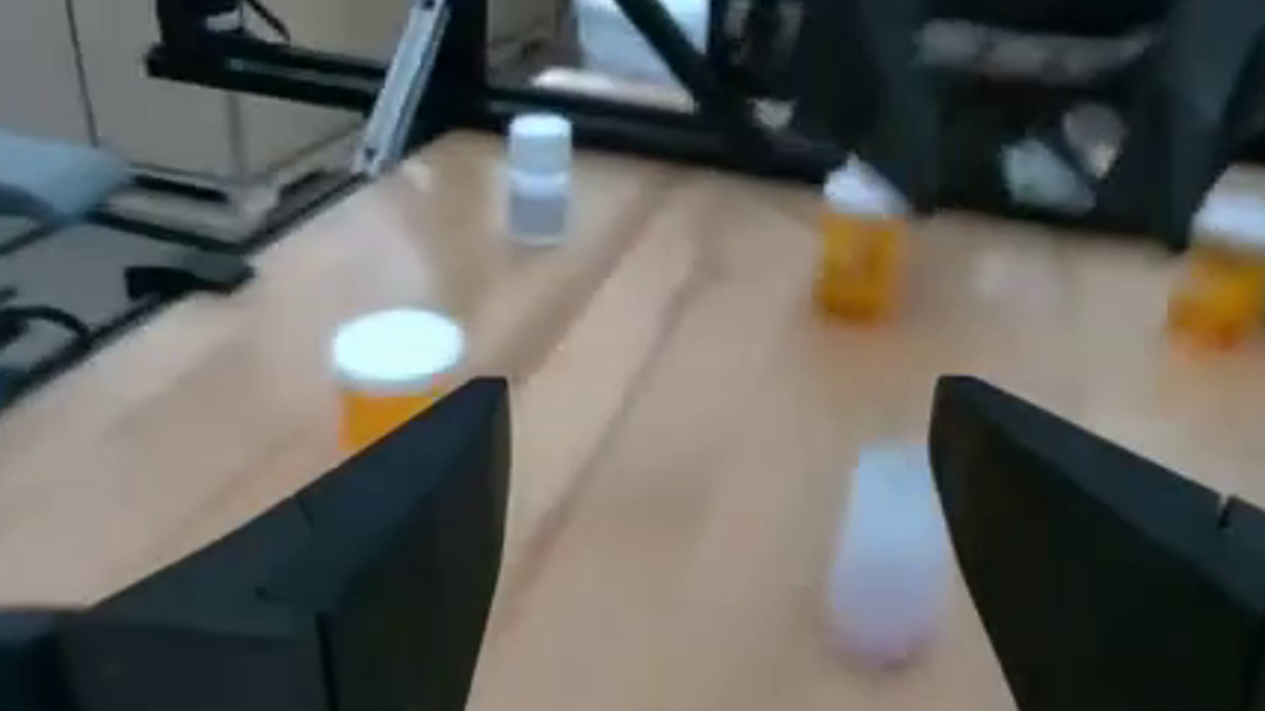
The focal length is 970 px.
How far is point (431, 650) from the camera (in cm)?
7.7
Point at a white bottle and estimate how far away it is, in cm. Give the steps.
Position in the image: (890, 588)
Edges: (890, 445), (890, 665)
Span in pixels = 665 − 445 = 220 px
True span ≈ 6.9 cm
Distance from the camera = focal length × true span / span in pixels = 970 × 6.9 / 220 = 30.4 cm
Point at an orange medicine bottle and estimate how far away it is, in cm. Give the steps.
Position in the image: (863, 214)
Edges: (826, 236), (906, 243)
Span in pixels = √((906 − 826)² + (243 − 236)²) = 80 px
True span ≈ 3.9 cm
Distance from the camera = focal length × true span / span in pixels = 970 × 3.9 / 80 = 47.3 cm
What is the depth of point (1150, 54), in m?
0.270
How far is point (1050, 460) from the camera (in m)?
0.082
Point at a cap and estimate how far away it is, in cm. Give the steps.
Position in the image: (395, 345)
Edges: (333, 351), (463, 351)
Span in pixels = 463 − 333 = 130 px
True span ≈ 4.2 cm
Distance from the camera = focal length × true span / span in pixels = 970 × 4.2 / 130 = 31.3 cm
